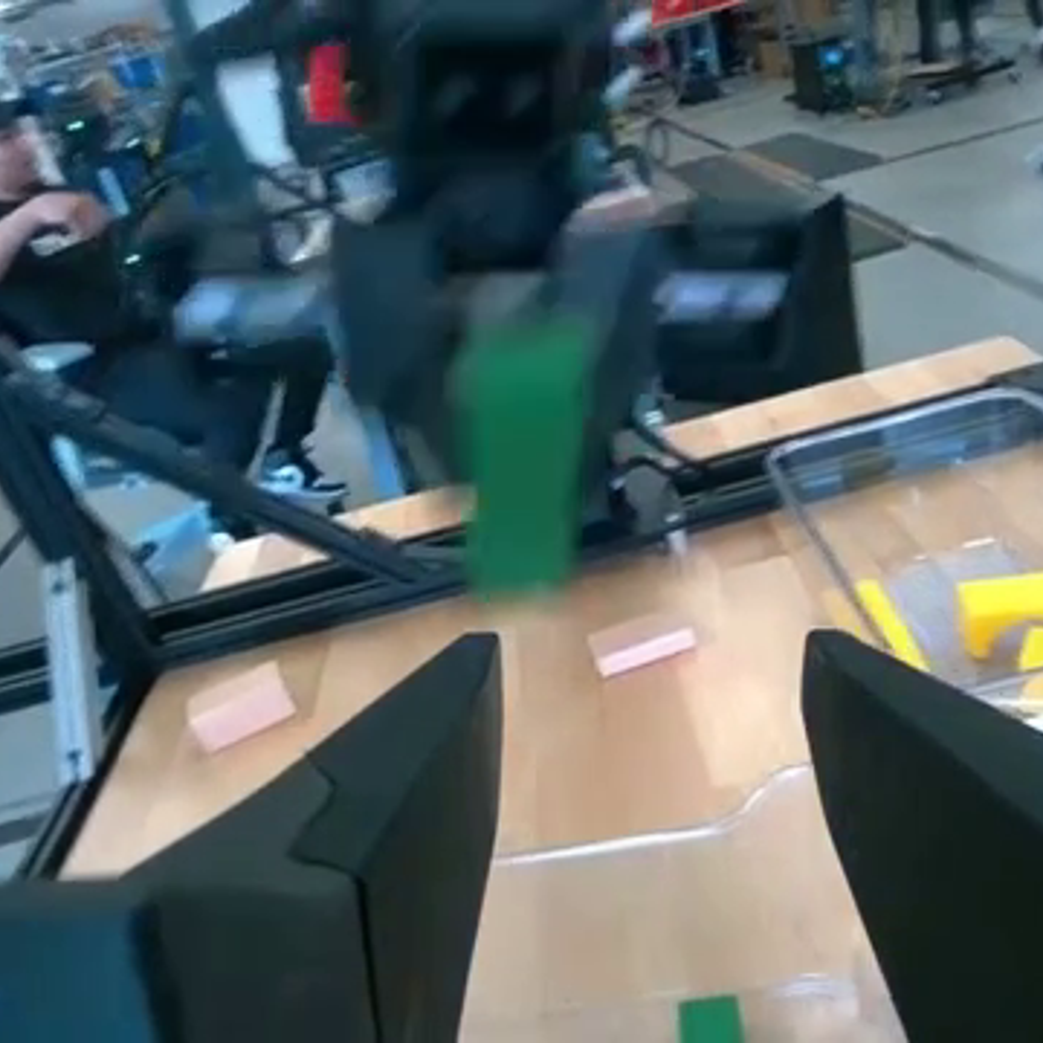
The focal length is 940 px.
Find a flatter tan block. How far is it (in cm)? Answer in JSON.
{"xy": [239, 708], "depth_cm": 60.0}
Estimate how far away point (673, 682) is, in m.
0.549
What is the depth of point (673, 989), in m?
0.384
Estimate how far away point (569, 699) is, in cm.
55.6
